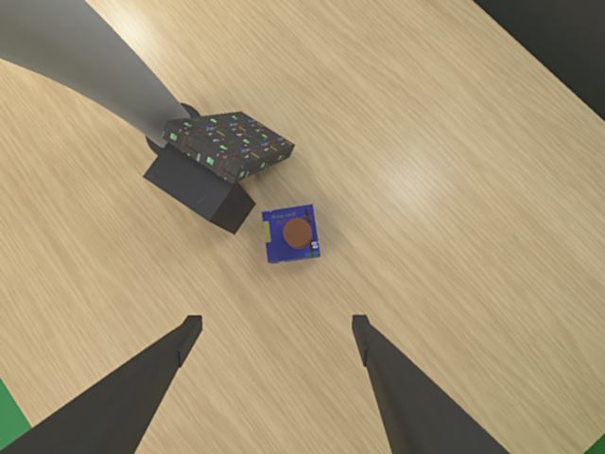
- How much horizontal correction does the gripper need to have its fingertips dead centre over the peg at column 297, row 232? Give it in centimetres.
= 7.6
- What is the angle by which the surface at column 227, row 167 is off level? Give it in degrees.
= 35
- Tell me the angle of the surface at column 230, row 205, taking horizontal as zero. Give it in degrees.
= 90
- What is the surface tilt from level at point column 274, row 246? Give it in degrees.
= 0
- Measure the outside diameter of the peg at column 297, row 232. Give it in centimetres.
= 3.4
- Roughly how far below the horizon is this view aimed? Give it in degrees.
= 81
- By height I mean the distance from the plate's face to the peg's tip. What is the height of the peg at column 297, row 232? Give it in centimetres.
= 3.7
